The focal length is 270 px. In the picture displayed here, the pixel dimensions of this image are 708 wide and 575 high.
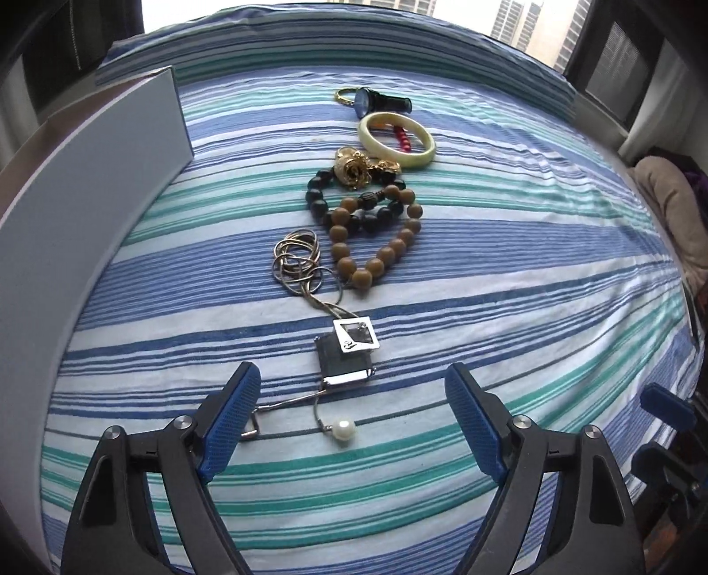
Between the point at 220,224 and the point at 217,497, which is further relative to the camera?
the point at 220,224

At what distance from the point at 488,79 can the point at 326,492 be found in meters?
0.737

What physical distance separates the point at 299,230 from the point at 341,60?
44.5 centimetres

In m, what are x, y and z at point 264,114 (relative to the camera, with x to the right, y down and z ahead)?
(-0.099, -0.203, 0.254)

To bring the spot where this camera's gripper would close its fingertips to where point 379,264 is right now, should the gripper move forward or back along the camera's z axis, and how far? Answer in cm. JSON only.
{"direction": "forward", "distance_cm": 2.8}

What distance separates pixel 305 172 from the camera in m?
0.205

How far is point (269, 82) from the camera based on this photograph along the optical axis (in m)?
0.311

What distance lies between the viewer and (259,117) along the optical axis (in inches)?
9.82

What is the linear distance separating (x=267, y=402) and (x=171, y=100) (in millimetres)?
235

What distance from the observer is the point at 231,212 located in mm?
178

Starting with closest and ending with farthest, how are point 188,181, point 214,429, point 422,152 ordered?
point 214,429
point 188,181
point 422,152

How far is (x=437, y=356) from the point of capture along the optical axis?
14.5cm

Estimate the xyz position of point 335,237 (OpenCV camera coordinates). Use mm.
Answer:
(-10, -33, 165)

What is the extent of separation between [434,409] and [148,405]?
158 millimetres

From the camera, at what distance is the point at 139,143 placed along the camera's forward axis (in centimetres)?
13.4

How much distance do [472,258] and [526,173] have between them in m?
0.192

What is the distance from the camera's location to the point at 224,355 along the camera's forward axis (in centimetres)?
13.2

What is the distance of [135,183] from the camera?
0.149m

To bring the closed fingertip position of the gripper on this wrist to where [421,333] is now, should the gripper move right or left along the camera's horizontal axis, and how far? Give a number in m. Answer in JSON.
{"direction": "right", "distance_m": 0.039}

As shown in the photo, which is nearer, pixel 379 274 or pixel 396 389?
pixel 396 389

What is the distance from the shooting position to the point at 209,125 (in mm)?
240

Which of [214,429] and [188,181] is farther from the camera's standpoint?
[188,181]

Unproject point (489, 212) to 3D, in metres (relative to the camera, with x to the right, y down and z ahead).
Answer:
(0.121, -0.070, 0.210)

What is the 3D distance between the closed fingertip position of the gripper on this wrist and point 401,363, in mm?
28

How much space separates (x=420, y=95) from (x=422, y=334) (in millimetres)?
380

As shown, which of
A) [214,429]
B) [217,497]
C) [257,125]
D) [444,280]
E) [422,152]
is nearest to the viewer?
[214,429]

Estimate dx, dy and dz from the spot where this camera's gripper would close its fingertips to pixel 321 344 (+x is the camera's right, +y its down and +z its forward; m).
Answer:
(-0.015, -0.009, 0.003)
